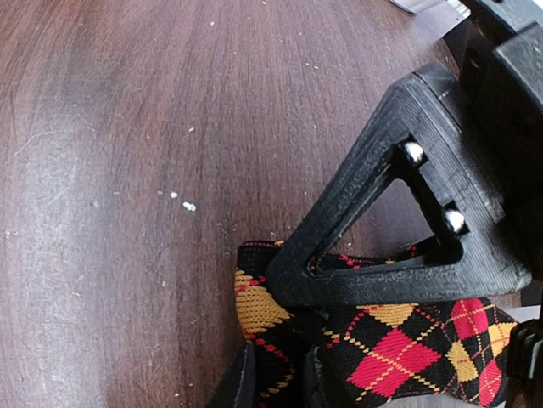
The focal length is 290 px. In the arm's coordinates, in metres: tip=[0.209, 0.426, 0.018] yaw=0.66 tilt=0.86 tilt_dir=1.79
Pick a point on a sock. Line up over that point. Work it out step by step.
Sock: pixel (398, 348)
Going straight down, the gripper lands at: (277, 355)
Gap right in the picture ≈ 0.064 m
Gap up in the picture ≈ -0.008 m, after correcting for the viewing angle (in raw pixels, the point is above the landing spot)
Picture right, in the arm's axes = (cos(yaw), sin(yaw)) = (cos(0.66), sin(0.66)) = (0.790, 0.613)
Picture up, in the arm's axes = (-sin(yaw), cos(yaw)) = (-0.613, 0.790)
Move = gap right · picture right + gap up · picture up = 0.064 · (0.790, 0.613) + (-0.008) · (-0.613, 0.790) = (0.055, 0.033) m
Target = tip + move = (0.209, 0.426) + (0.055, 0.033) = (0.264, 0.459) m
Distance to move = √(0.055² + 0.033²) = 0.064 m
Lined up before the move (within 0.02 m)? 0.064 ≥ 0.02, so no
